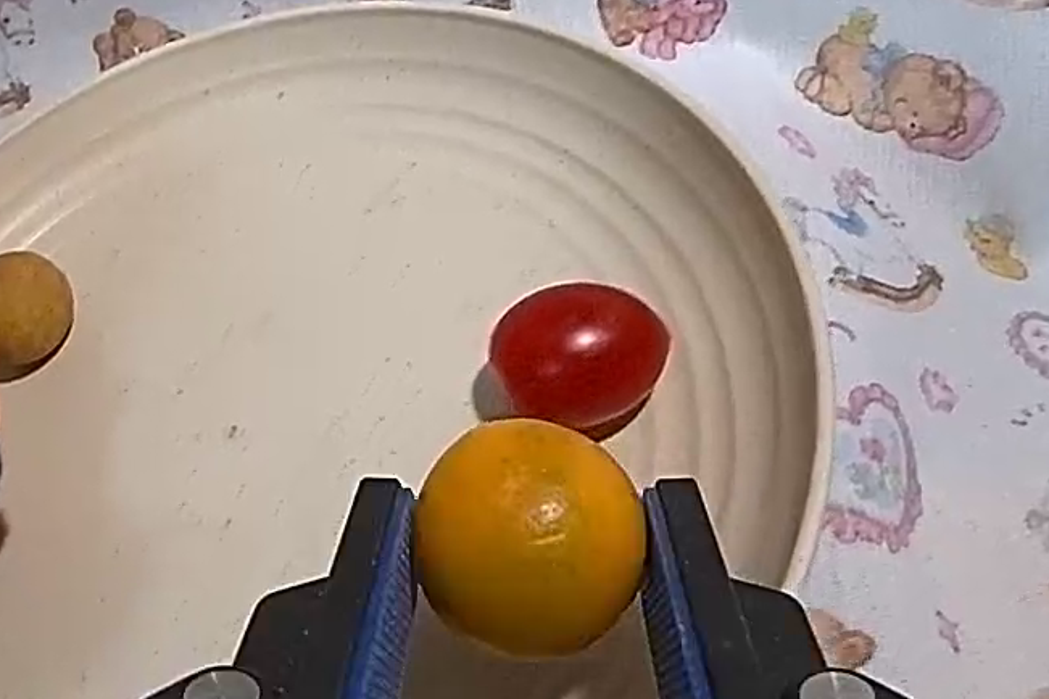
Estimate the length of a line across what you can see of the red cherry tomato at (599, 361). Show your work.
Real size ≈ 2.8 cm
Endpoints: (489, 342), (662, 373)
Apparent size = √((662 - 489)² + (373 - 342)²) = 176 px
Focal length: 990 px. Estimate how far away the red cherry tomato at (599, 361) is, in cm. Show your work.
Depth = focal length × real size / apparent size = 990 × 2.8 / 176 = 15.8 cm
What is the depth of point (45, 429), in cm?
17.5
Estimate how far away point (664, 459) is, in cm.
15.4
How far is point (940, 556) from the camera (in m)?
0.15
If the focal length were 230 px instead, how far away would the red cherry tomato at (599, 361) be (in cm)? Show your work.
Depth = focal length × real size / apparent size = 230 × 2.8 / 176 = 3.7 cm
